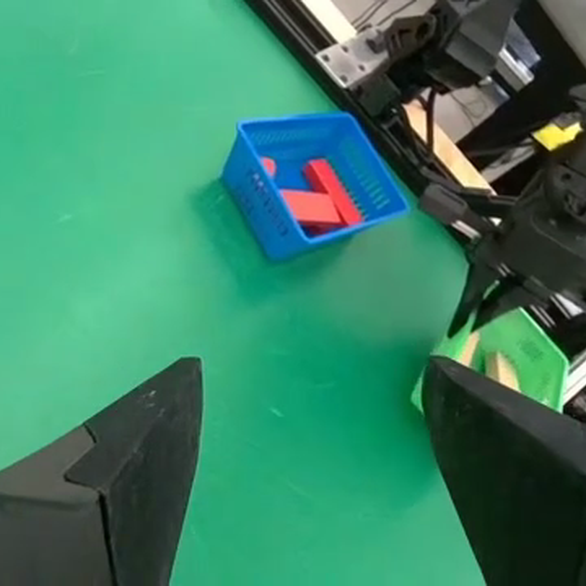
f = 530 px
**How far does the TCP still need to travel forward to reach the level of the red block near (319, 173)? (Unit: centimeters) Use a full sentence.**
To be level with the red block near (319, 173), the gripper must still advance 40 cm.

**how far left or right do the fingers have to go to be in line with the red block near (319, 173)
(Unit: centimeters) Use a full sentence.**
In the left-right direction, the red block near (319, 173) is displaced from the claw by 4 cm to the right.

